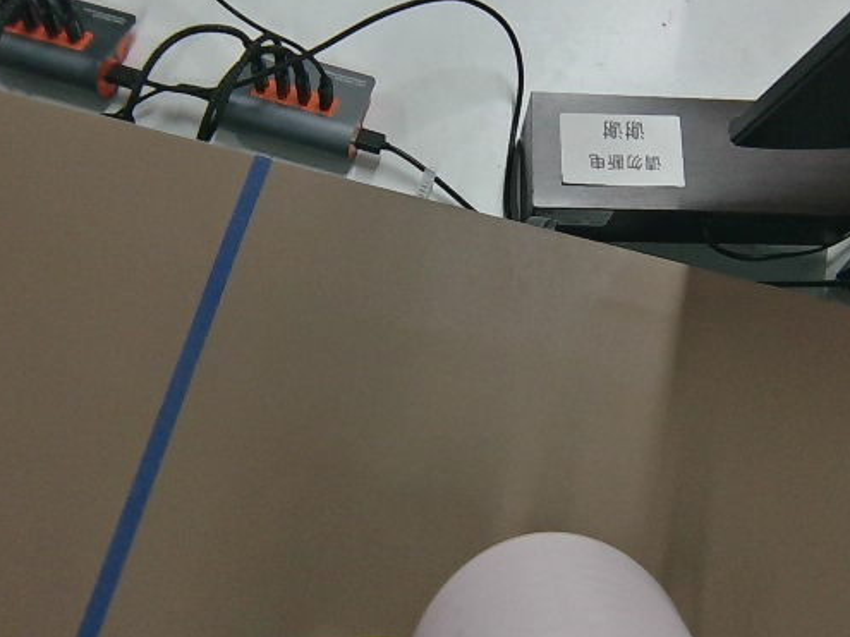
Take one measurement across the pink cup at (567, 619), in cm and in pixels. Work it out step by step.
Real span ≈ 5.9 cm
Edges: (421, 619), (680, 619)
Apparent span = 680 − 421 = 259 px
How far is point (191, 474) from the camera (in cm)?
40.5
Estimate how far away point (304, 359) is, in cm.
42.6
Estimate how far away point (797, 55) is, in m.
0.623
